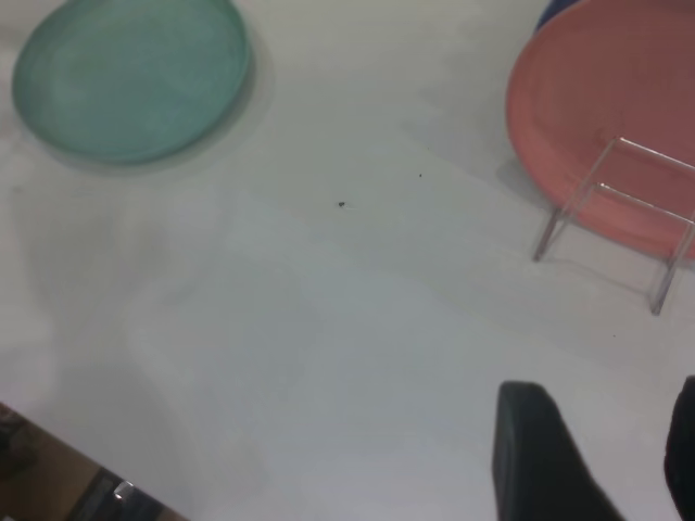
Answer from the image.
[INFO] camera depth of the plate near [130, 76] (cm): 59.4
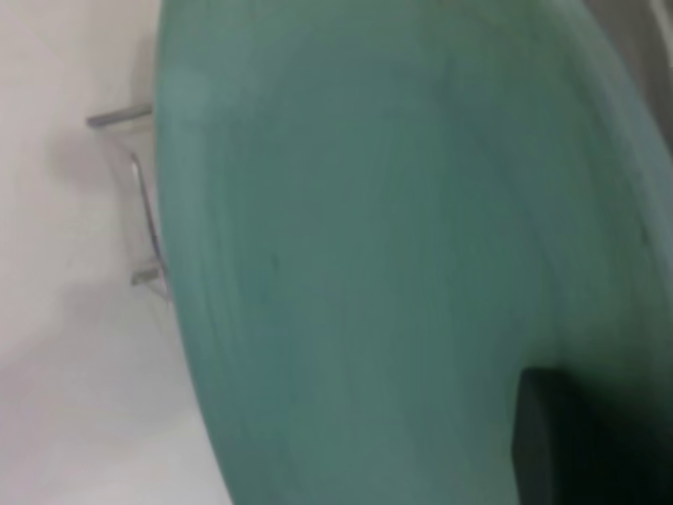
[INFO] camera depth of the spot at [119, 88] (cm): 34.5
